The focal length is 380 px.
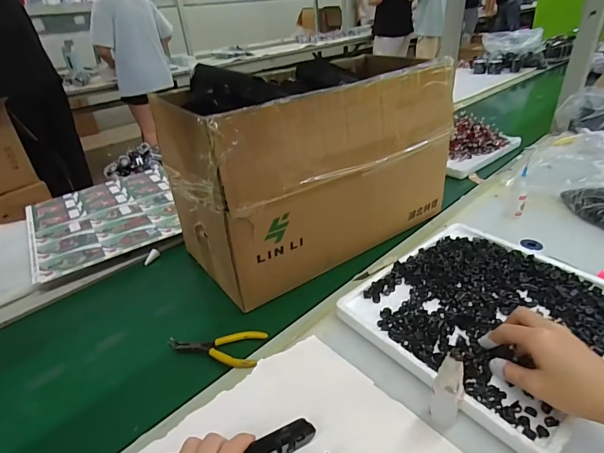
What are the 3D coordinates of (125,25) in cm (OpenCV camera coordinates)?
(-95.7, -109.1, 206.4)

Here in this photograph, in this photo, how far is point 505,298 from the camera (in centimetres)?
45.4

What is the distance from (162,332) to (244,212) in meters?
0.225

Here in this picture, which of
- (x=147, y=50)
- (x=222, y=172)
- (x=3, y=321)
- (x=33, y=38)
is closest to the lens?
(x=222, y=172)

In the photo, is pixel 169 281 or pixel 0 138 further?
pixel 0 138

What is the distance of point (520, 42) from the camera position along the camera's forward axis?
5.463 ft

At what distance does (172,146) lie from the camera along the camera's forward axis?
498 millimetres

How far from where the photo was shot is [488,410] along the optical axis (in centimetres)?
33.8

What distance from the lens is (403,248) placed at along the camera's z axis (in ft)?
1.900

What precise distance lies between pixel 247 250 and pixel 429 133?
1.085 feet

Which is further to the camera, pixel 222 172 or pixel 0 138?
pixel 0 138

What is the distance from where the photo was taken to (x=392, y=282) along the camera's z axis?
0.493 meters

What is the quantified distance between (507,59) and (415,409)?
180.7cm

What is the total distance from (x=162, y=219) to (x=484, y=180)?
2.140 ft

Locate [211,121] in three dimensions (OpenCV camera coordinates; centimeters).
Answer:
(-9.1, -10.6, 38.1)

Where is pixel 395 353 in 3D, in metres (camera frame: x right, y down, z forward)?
(0.101, 0.137, 0.403)

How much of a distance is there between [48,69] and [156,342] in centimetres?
212.0

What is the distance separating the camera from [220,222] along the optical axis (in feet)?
1.476

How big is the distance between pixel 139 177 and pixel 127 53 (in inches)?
63.88

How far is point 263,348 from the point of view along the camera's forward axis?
0.447 meters

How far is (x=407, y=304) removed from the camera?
1.508 feet

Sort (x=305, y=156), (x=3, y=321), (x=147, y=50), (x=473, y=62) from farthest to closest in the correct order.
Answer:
(x=147, y=50) → (x=473, y=62) → (x=3, y=321) → (x=305, y=156)

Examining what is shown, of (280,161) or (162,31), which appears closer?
(280,161)
